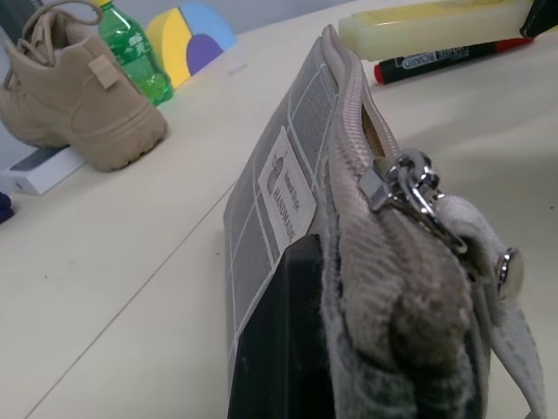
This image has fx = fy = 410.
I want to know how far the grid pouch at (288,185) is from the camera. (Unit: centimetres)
It's about 13.8 cm away.
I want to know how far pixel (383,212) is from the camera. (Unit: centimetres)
It's about 6.6 cm away.
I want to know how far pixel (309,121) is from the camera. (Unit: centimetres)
It's about 13.7 cm away.
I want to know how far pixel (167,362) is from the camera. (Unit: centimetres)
It's about 19.3 cm away.
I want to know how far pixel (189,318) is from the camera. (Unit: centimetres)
It's about 21.2 cm away.
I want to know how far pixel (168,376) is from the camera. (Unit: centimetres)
It's about 18.6 cm away.
